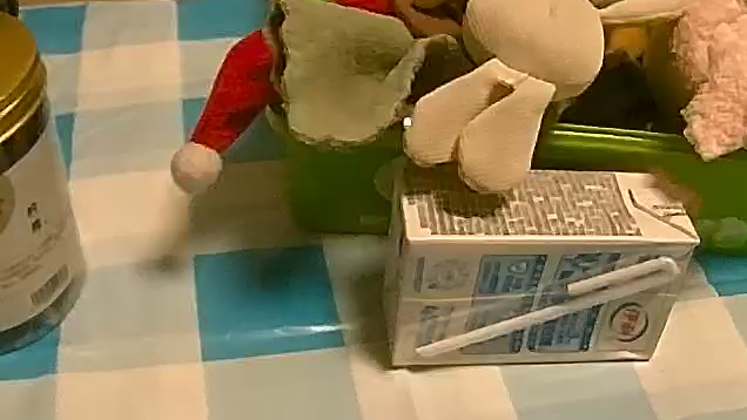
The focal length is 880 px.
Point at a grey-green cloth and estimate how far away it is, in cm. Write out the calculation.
Pixel: (345, 73)
Edge pixels: (284, 63), (409, 94)
Span in pixels = sqrt((409 - 284)^2 + (94 - 63)^2) = 129 px
Physical span ≈ 4.3 cm
Distance from the camera = focal length * physical span / span in pixels = 880 * 4.3 / 129 = 29.3 cm
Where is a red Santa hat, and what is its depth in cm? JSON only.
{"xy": [228, 108], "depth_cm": 31.2}
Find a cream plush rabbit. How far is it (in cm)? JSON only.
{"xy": [527, 61], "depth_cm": 28.1}
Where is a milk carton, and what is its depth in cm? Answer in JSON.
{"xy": [533, 266], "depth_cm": 29.2}
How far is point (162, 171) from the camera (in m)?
0.40
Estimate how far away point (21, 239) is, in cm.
29.5
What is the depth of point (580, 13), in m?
0.29
